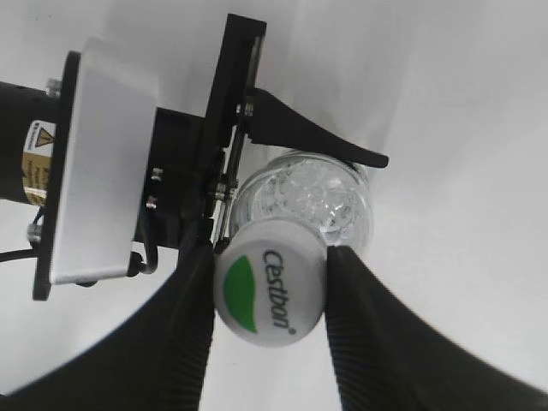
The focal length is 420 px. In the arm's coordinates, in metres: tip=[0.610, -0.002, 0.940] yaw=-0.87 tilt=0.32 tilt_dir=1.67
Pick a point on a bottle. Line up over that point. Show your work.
Bottle: pixel (305, 205)
Where the gripper would land: (272, 277)
Error right in the image ≈ -0.002 m
Error up in the image ≈ 0.003 m
Image right, in the arm's axes = (cos(yaw), sin(yaw)) = (cos(-0.87), sin(-0.87)) = (0.645, -0.764)
Image up, in the arm's axes = (-sin(yaw), cos(yaw)) = (0.764, 0.645)
Move = error right × image right + error up × image up = -0.002 × (0.645, -0.764) + 0.003 × (0.764, 0.645) = (0.001, 0.003) m
Target = tip + move = (0.610, -0.002) + (0.001, 0.003) = (0.611, 0.001) m
Distance to move = √(0.001² + 0.003²) = 0.003 m
Lined up before moving (within 0.02 m)? 0.003 < 0.02, so yes
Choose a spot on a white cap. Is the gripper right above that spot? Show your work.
White cap: pixel (269, 284)
Where the gripper would land: (272, 277)
Error right in the image ≈ 0.002 m
Error up in the image ≈ 0.002 m
Image right, in the arm's axes = (cos(yaw), sin(yaw)) = (cos(-0.87), sin(-0.87)) = (0.645, -0.764)
Image up, in the arm's axes = (-sin(yaw), cos(yaw)) = (0.764, 0.645)
Move = error right × image right + error up × image up = 0.002 × (0.645, -0.764) + 0.002 × (0.764, 0.645) = (0.003, 0.000) m
Target = tip + move = (0.610, -0.002) + (0.003, 0.000) = (0.613, -0.002) m
Distance to move = √(0.003² + 0.000²) = 0.003 m
Lined up (within 0.02 m)? 0.003 < 0.02, so yes
